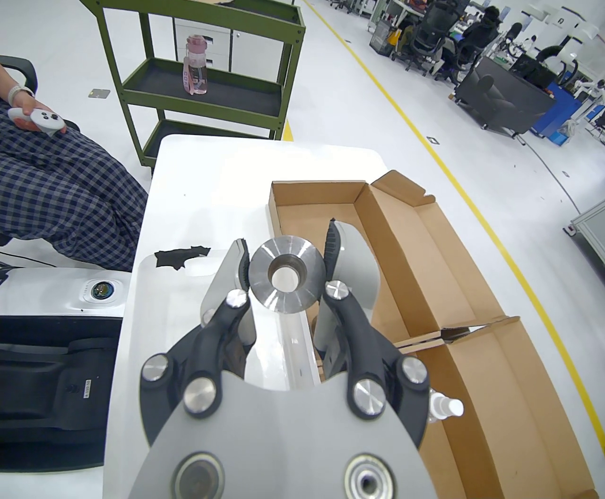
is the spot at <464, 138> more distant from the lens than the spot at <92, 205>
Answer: yes
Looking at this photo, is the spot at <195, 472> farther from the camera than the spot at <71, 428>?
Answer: no
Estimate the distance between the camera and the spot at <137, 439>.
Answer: about 25 cm
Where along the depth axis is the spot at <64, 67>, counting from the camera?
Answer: about 153 cm
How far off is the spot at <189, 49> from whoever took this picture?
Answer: about 87 cm
